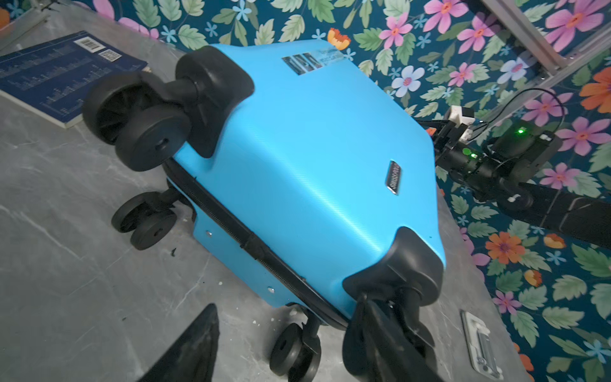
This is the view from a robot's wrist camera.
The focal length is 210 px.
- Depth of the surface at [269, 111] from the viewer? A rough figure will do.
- Approx. 18 centimetres.
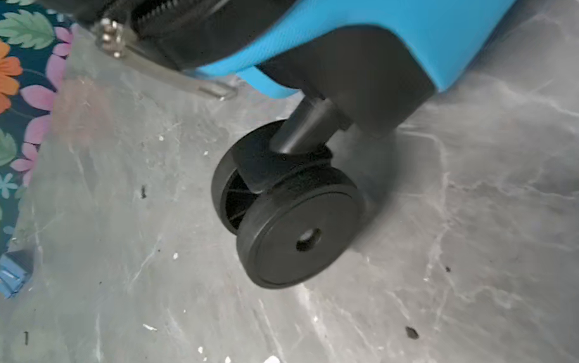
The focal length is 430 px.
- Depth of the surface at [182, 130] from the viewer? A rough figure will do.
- Approx. 36 centimetres.
